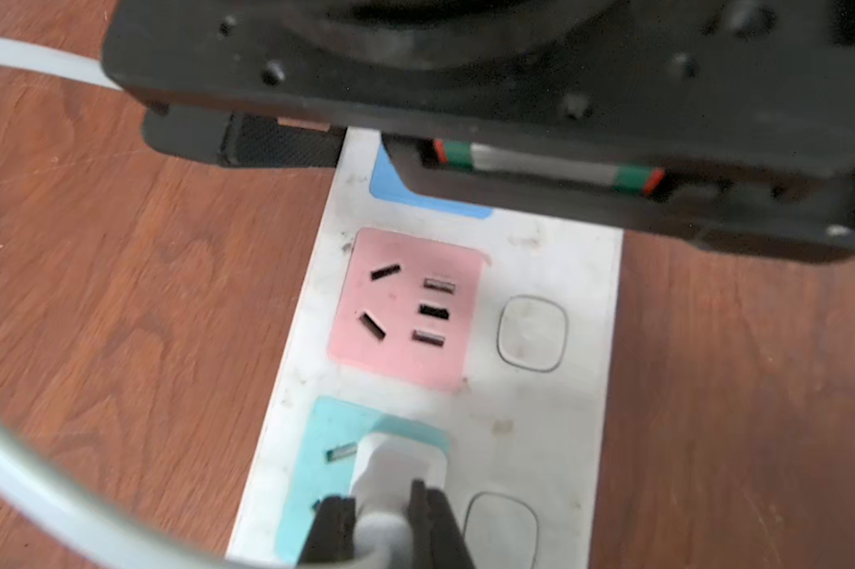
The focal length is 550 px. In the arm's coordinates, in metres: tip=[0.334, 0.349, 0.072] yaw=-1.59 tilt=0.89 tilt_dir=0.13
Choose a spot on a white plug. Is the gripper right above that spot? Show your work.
White plug: pixel (376, 480)
Spot straight below the gripper: (395, 531)
Offset right in the picture ≈ -0.003 m
Offset up in the picture ≈ 0.008 m
Picture right, in the arm's axes = (cos(yaw), sin(yaw)) = (cos(-1.59), sin(-1.59)) = (-0.019, -1.000)
Picture up, in the arm's axes = (-sin(yaw), cos(yaw)) = (1.000, -0.019)
Move = offset right · picture right + offset up · picture up = -0.003 · (-0.019, -1.000) + 0.008 · (1.000, -0.019) = (0.008, 0.003) m
Goal = tip + move = (0.334, 0.349) + (0.008, 0.003) = (0.342, 0.352) m
Length of the move = √(0.008² + 0.003²) = 0.009 m
Lined up (within 0.02 m)? 0.009 < 0.02, so yes
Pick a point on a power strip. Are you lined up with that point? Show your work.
Power strip: pixel (512, 415)
Spot straight below the gripper: (395, 531)
Offset right in the picture ≈ 0.022 m
Offset up in the picture ≈ 0.020 m
Picture right, in the arm's axes = (cos(yaw), sin(yaw)) = (cos(-1.59), sin(-1.59)) = (-0.019, -1.000)
Picture up, in the arm's axes = (-sin(yaw), cos(yaw)) = (1.000, -0.019)
Move = offset right · picture right + offset up · picture up = 0.022 · (-0.019, -1.000) + 0.020 · (1.000, -0.019) = (0.020, -0.022) m
Goal = tip + move = (0.334, 0.349) + (0.020, -0.022) = (0.354, 0.327) m
Length of the move = √(0.020² + (-0.022)²) = 0.030 m
Lined up (within 0.02 m)? 0.030 ≥ 0.02, so no
